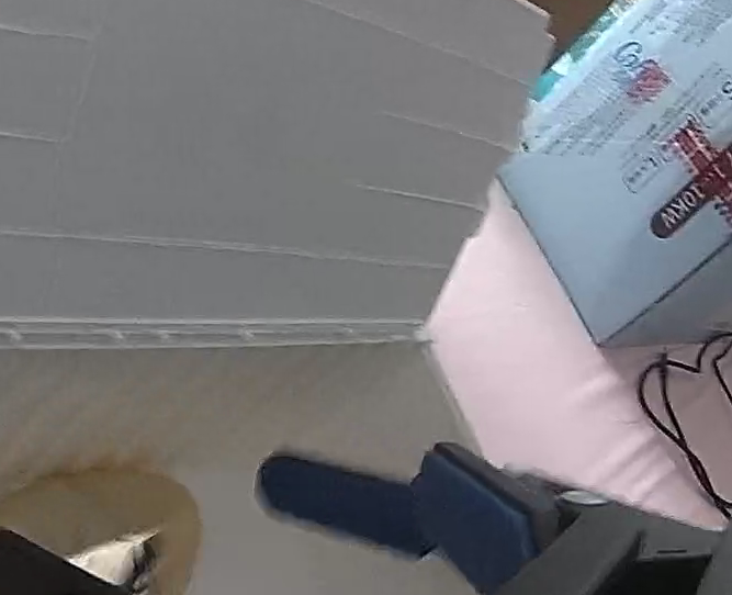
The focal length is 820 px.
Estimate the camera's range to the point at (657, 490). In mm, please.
526 millimetres

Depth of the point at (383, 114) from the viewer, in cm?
20.0 centimetres

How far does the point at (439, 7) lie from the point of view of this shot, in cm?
19.4 centimetres

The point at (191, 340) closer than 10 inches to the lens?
yes

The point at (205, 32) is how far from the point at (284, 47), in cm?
2.1 centimetres

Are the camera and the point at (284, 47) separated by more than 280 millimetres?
no

